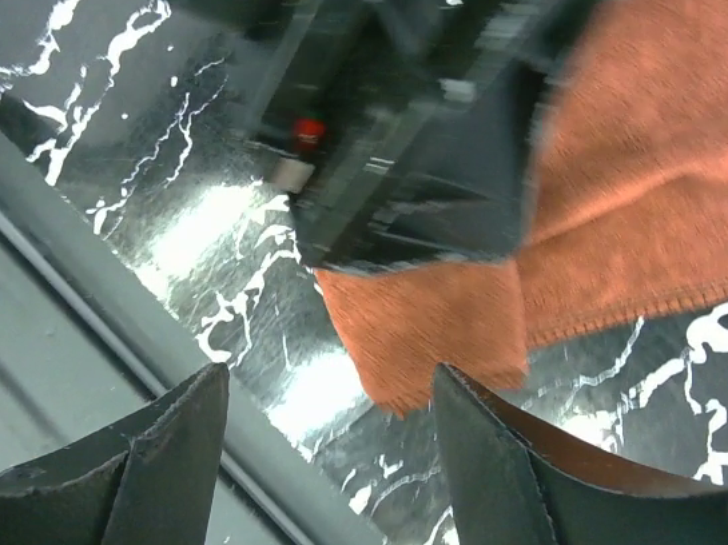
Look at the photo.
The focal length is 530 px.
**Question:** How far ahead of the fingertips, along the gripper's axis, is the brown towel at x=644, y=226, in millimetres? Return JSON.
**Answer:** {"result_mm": 88}

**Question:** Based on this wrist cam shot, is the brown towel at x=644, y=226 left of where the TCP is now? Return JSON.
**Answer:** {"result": false}

